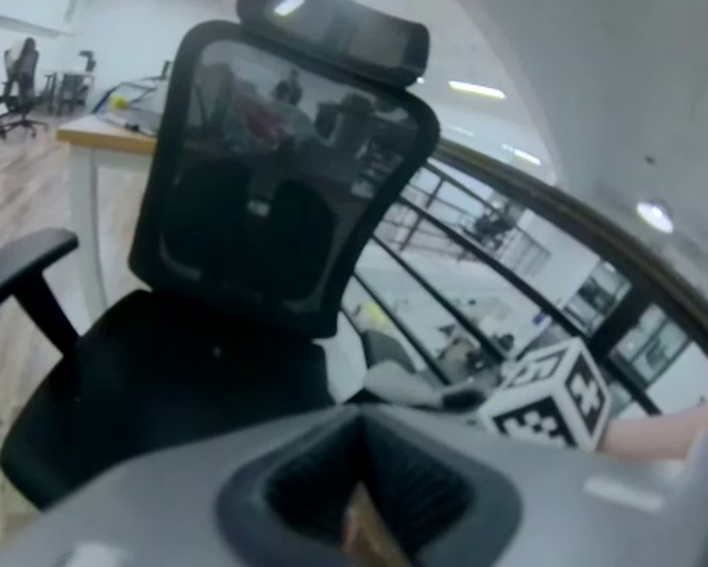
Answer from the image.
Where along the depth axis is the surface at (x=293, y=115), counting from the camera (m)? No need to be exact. 0.39m.
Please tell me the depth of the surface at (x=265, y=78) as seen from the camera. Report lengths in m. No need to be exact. 0.36m.
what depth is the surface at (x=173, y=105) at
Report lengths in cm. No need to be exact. 34cm.
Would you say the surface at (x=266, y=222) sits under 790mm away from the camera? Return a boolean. True
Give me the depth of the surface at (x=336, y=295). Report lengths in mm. 510mm.
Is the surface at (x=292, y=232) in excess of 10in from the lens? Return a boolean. True
